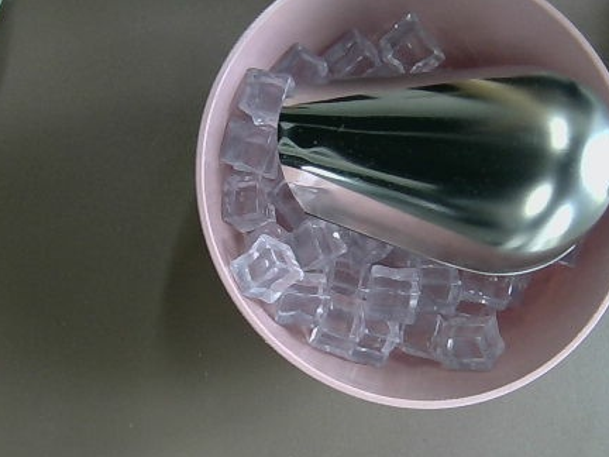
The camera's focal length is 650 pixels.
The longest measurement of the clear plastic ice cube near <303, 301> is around three centimetres.
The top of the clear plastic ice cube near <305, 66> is six centimetres above the tabletop.
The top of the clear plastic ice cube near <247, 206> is six centimetres above the tabletop.
